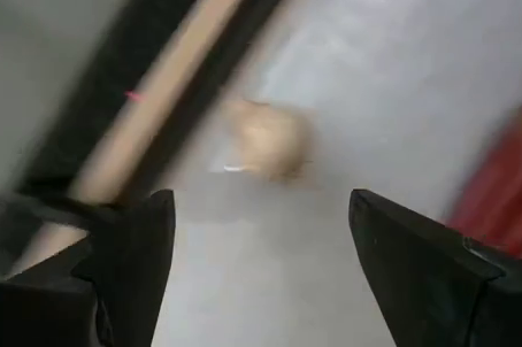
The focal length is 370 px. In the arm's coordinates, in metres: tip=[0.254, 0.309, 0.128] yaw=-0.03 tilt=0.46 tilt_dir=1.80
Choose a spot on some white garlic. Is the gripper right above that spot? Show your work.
White garlic: at (269, 138)
Going straight down, the gripper lands at: (270, 193)
Error right in the picture: about 0.000 m
Error up in the picture: about 0.029 m
Picture right, in the arm's axes = (cos(yaw), sin(yaw)) = (cos(-0.03), sin(-0.03)) = (1.000, -0.030)
Picture up, in the arm's axes = (-sin(yaw), cos(yaw)) = (0.030, 1.000)
Move = error right * picture right + error up * picture up = 0.000 * (1.000, -0.030) + 0.029 * (0.030, 1.000) = (0.001, 0.029) m
Target = tip + move = (0.254, 0.309) + (0.001, 0.029) = (0.255, 0.338) m
Length of the move = sqrt(0.001^2 + 0.029^2) = 0.029 m
Lined up (within 0.02 m)? 0.029 >= 0.02, so no
